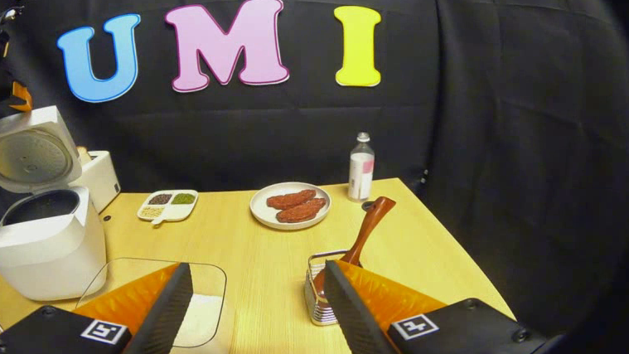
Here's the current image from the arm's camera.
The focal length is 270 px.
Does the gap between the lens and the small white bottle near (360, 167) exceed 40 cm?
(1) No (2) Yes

(2) Yes

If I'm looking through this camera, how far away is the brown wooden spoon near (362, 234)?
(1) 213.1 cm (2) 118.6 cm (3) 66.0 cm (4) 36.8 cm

(4) 36.8 cm

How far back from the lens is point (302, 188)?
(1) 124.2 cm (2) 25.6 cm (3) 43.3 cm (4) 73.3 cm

(4) 73.3 cm

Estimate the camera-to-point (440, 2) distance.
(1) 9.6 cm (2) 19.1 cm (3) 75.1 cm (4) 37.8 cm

(3) 75.1 cm

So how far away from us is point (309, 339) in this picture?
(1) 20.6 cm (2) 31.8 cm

(2) 31.8 cm

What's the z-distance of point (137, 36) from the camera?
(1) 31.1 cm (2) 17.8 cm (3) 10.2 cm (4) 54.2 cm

(4) 54.2 cm

